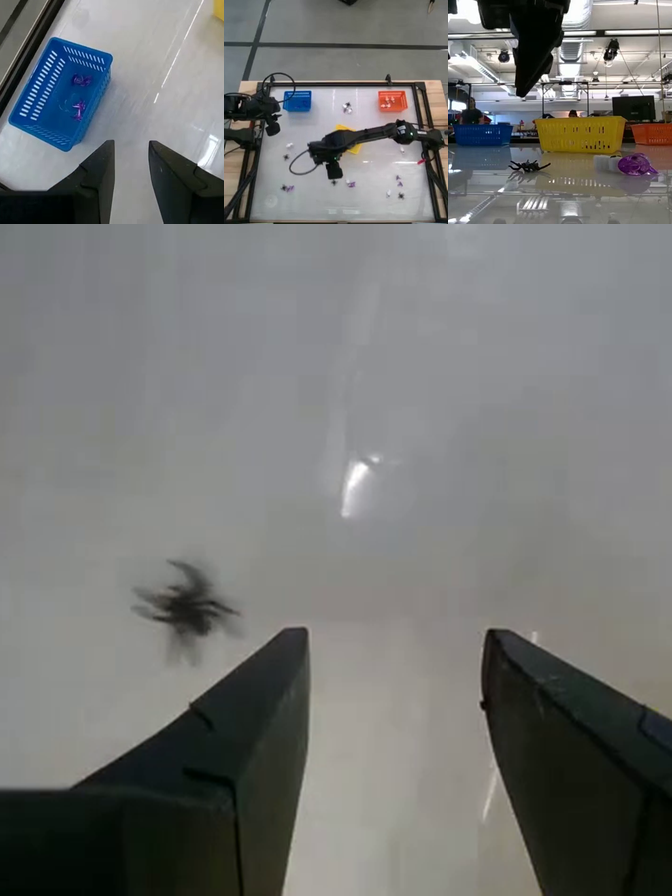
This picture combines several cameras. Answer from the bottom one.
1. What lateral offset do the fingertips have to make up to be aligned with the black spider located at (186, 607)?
Just about 6.5 cm left.
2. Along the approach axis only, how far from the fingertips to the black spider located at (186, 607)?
Approximately 8.5 cm.
